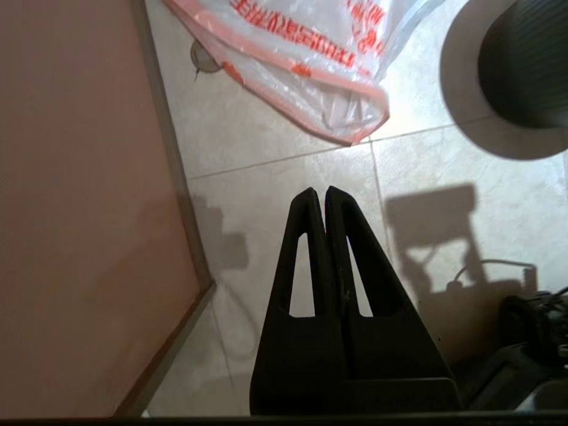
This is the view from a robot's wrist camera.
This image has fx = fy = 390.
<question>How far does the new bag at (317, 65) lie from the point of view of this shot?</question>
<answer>0.561 m, roughly.</answer>
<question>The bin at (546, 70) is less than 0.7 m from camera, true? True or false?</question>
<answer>True.</answer>
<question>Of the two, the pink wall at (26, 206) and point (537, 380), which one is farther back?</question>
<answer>My answer is point (537, 380).</answer>
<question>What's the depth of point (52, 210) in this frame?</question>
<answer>0.283 m from the camera.</answer>
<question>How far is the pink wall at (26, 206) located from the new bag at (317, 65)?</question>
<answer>About 0.429 m apart.</answer>
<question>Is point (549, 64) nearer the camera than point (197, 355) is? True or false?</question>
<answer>True.</answer>
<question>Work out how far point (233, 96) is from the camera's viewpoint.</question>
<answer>Roughly 0.598 m from the viewpoint.</answer>
